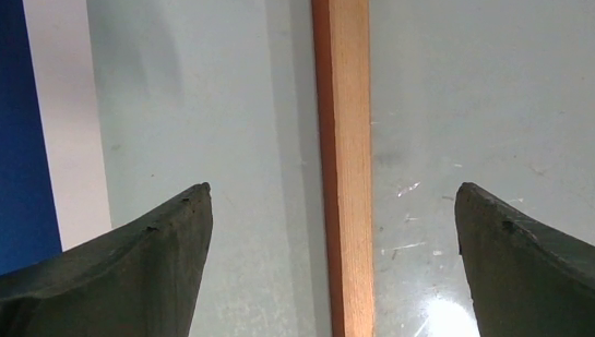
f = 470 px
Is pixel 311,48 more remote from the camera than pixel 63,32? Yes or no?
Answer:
Yes
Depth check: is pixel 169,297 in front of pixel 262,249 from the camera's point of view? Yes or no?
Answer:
Yes
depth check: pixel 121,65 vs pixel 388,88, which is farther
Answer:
pixel 388,88
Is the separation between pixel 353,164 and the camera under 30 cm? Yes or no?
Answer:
Yes
